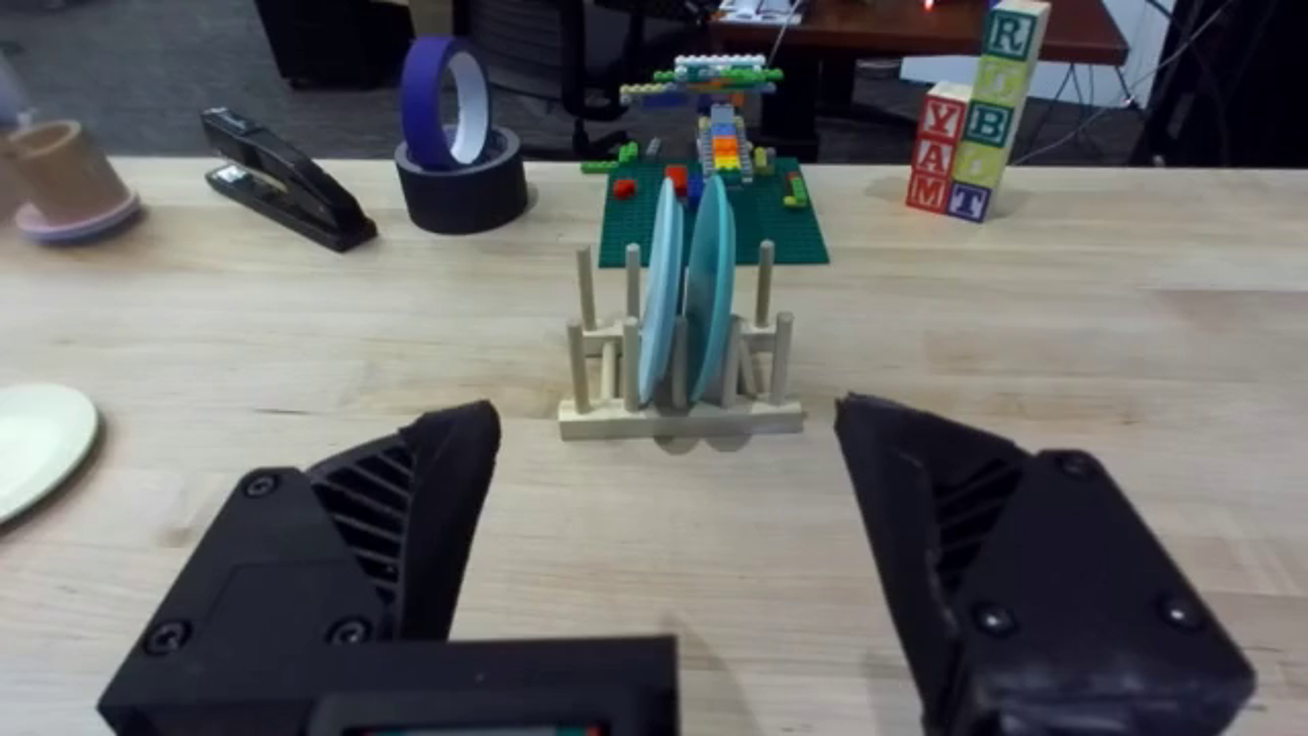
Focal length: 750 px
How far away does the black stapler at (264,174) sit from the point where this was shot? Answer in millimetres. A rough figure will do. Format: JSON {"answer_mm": 566}
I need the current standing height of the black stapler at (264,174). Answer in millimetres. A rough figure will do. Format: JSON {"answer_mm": 61}
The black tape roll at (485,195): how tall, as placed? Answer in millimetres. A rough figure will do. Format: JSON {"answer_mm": 47}
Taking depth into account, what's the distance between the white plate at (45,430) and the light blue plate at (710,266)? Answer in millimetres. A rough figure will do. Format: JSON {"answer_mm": 369}
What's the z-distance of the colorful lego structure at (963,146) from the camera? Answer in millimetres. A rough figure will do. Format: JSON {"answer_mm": 532}
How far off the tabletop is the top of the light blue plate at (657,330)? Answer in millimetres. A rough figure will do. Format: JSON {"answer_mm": 118}
